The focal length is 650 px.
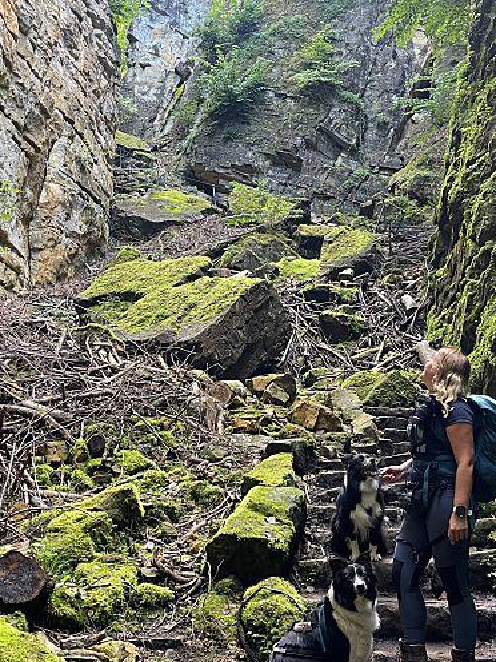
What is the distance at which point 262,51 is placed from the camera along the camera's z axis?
2440 cm

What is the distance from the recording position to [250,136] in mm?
22596

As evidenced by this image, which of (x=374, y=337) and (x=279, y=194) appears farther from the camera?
(x=279, y=194)

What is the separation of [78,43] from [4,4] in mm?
4197

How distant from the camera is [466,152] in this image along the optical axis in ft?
34.7

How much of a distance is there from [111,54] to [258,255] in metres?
9.79

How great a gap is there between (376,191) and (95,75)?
923 centimetres

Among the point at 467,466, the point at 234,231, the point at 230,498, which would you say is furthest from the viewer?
the point at 234,231

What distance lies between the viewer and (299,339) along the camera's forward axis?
11571mm

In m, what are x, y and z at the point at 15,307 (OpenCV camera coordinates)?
(-3.45, -0.34, 9.64)

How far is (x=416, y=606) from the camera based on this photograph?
4178 mm

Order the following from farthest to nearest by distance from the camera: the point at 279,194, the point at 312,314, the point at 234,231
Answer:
the point at 279,194 > the point at 234,231 > the point at 312,314

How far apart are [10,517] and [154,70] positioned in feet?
95.8

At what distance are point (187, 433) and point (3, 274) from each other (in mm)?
5189

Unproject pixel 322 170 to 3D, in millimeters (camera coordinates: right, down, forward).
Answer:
(2496, -5414, 22170)

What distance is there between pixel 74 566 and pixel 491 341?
5496 millimetres

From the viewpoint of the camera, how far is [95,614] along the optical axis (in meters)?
4.11

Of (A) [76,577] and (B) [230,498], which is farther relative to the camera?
(B) [230,498]

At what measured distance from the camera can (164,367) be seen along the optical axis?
8.90 meters

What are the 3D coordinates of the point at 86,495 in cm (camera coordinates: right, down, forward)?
(-143, 146, 569)

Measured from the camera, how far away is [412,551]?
4255 millimetres

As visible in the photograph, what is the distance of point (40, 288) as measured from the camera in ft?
39.5

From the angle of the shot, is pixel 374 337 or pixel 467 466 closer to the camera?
pixel 467 466
